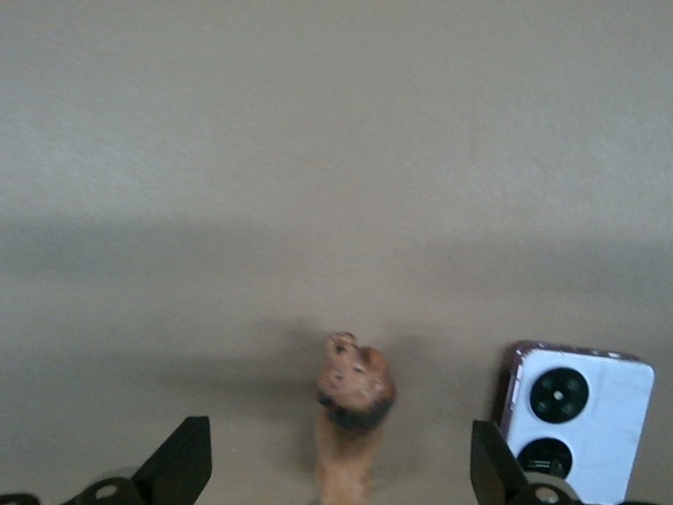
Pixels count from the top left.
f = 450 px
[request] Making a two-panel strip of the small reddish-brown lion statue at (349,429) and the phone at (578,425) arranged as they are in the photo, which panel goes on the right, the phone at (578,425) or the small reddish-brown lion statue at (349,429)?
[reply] The phone
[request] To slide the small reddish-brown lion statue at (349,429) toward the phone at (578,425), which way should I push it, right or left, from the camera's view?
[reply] Right
